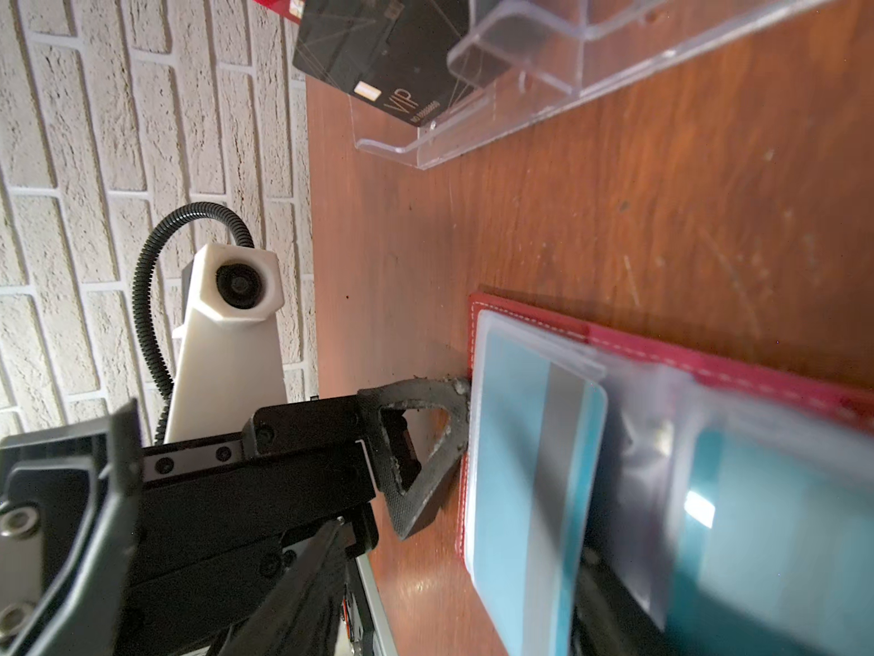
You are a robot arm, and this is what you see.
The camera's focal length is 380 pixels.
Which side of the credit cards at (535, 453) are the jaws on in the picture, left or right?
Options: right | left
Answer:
left
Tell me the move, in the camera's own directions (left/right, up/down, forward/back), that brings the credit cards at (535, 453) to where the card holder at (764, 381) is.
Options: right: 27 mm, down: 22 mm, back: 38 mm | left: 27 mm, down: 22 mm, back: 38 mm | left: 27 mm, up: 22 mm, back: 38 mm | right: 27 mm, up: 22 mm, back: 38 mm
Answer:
right: 27 mm, up: 22 mm, back: 38 mm
